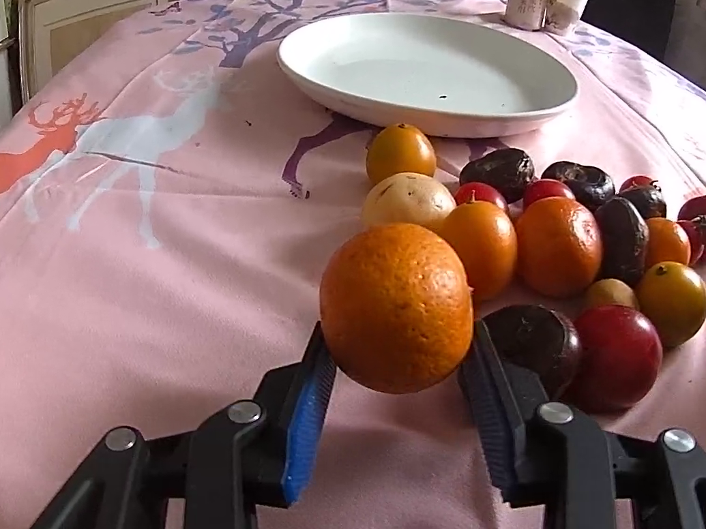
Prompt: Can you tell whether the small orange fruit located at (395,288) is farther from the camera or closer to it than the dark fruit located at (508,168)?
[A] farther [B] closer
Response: [B] closer

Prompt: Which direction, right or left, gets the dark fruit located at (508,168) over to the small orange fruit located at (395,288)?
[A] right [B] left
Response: [B] left

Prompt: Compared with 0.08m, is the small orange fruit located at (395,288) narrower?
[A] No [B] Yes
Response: [B] Yes

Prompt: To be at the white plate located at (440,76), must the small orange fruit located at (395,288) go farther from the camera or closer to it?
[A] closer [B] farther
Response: [B] farther

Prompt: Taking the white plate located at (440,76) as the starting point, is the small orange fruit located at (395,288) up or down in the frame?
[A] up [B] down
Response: [B] down

